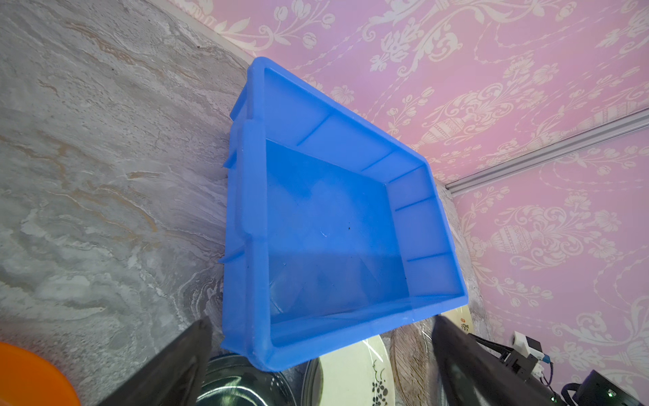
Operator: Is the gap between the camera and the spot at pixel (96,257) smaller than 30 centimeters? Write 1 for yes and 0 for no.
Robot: 1
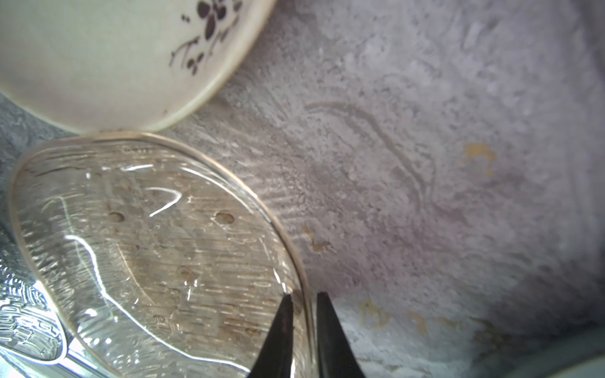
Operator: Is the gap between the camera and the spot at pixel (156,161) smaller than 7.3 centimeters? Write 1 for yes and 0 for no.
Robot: 0
